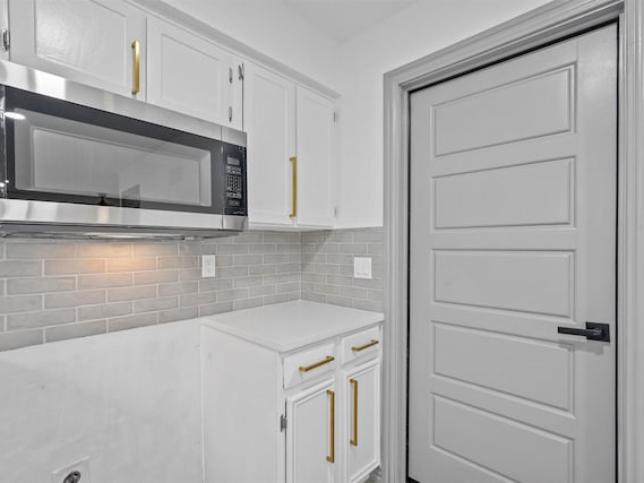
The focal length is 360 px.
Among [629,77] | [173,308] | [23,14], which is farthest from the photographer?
[173,308]

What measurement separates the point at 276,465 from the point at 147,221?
103cm

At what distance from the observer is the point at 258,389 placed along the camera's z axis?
1.43m

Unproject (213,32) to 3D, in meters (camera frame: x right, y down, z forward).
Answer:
(-0.45, -0.86, 1.47)

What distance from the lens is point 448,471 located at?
178 centimetres

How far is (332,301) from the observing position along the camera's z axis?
2.16 meters

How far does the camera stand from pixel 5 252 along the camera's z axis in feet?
4.05

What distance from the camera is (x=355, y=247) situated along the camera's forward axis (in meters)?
2.06

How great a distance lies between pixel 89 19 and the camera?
1.15m

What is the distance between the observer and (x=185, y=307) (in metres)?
1.72

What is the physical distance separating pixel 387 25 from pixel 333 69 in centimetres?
37

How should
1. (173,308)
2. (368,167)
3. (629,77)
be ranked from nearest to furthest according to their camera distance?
(629,77), (173,308), (368,167)

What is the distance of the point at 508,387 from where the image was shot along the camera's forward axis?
1599mm

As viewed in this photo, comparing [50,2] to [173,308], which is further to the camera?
[173,308]

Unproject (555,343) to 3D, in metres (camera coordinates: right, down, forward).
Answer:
(0.95, 0.42, 1.48)

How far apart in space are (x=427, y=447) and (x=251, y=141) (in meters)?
1.77

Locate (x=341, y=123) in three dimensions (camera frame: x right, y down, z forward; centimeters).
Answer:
(11, -69, 210)

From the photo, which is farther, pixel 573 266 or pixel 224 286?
pixel 224 286

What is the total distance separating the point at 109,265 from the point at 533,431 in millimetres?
1921

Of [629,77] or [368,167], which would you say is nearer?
[629,77]

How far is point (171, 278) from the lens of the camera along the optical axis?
65.8 inches

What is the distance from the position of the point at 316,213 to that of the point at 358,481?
1361 millimetres

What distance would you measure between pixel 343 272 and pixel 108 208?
51.5 inches
